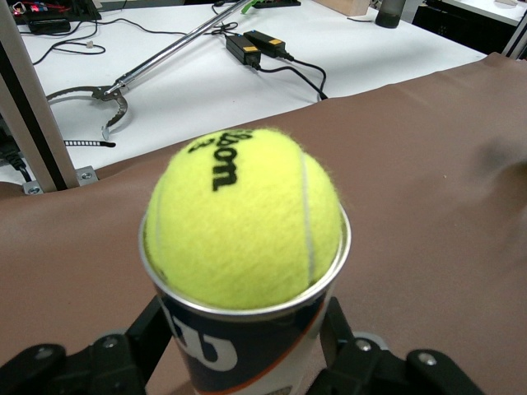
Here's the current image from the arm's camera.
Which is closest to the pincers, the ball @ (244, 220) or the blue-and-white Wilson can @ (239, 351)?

blue-and-white Wilson can

